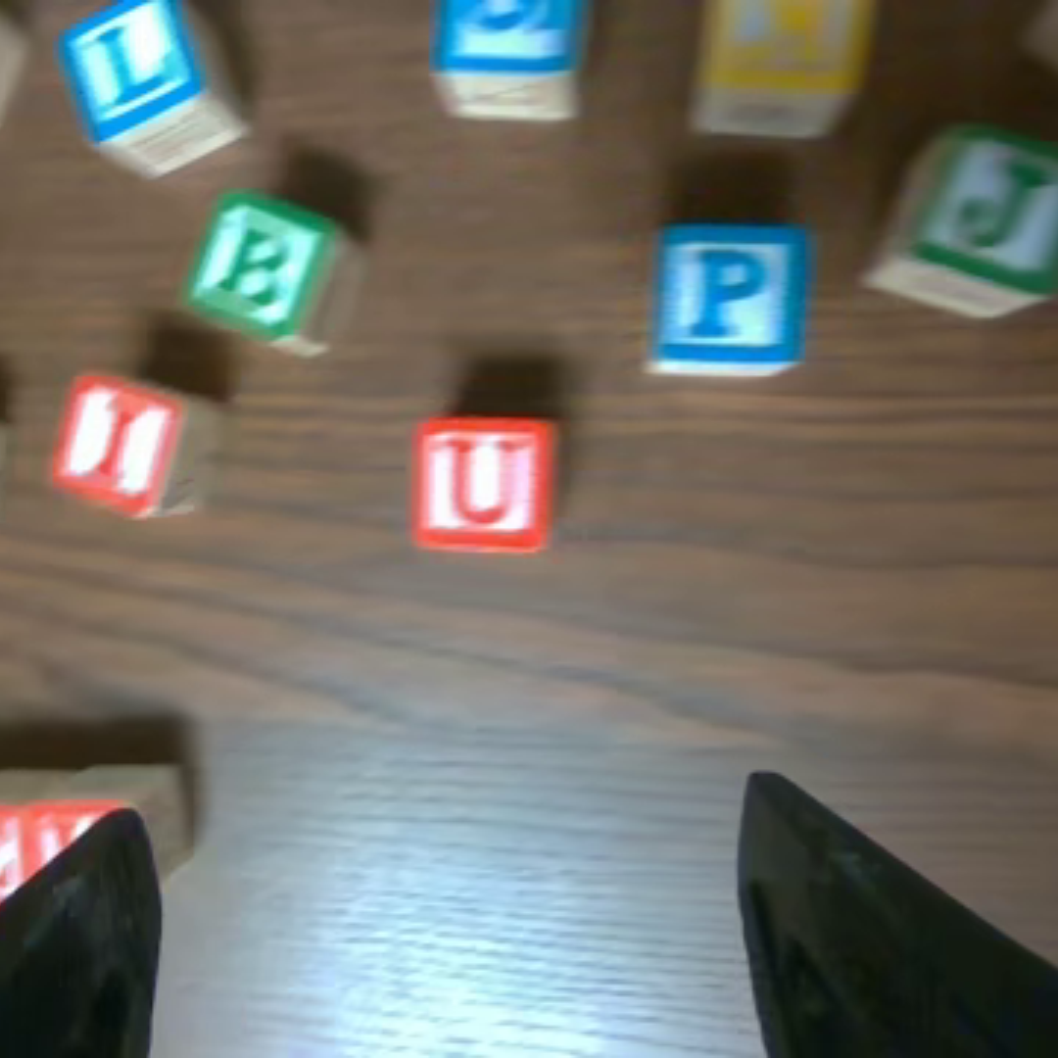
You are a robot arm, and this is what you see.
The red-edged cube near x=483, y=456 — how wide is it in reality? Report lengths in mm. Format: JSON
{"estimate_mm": 32}
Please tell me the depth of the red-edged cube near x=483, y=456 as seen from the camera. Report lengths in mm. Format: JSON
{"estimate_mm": 222}
